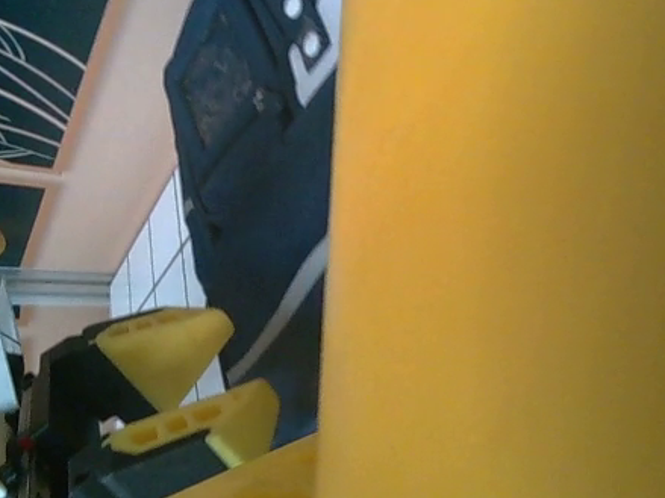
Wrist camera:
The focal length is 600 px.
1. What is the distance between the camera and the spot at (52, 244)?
86.8 centimeters
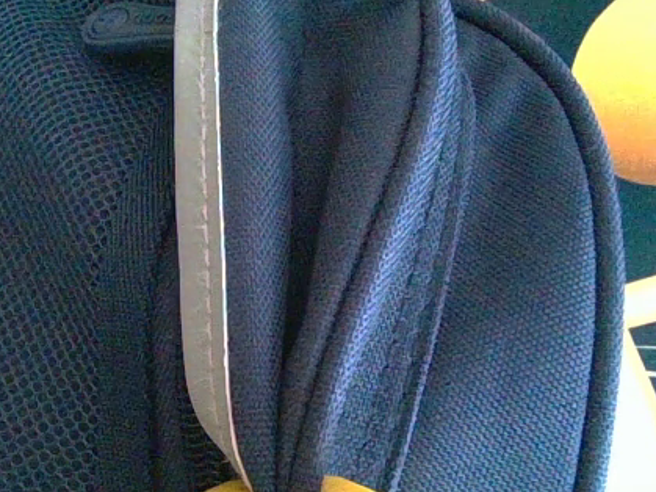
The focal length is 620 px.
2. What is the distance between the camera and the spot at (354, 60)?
10.8 centimeters
